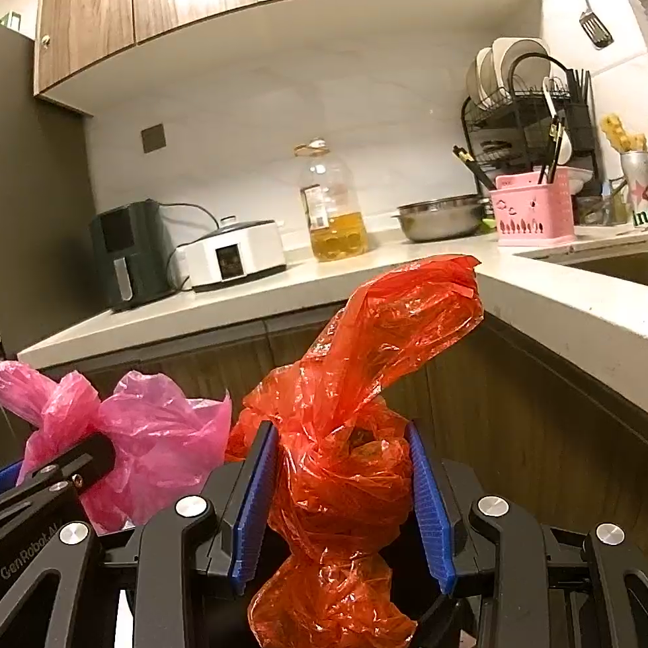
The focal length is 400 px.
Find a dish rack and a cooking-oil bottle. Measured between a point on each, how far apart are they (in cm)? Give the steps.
Dish rack: at (506, 127), depth: about 112.7 cm
Cooking-oil bottle: at (337, 232), depth: about 104.6 cm
Gap across the image: about 68.8 cm
Depth gap = 112.7 - 104.6 = 8.1 cm
Straight-line distance = sqrt(gap across the image^2 + depth gap^2) = sqrt(68.8^2 + 8.1^2) = 69.3 cm
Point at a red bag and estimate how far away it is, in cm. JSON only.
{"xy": [326, 617], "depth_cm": 9.3}
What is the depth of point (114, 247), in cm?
100.9
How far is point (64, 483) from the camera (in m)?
0.095
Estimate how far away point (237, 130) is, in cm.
117.4
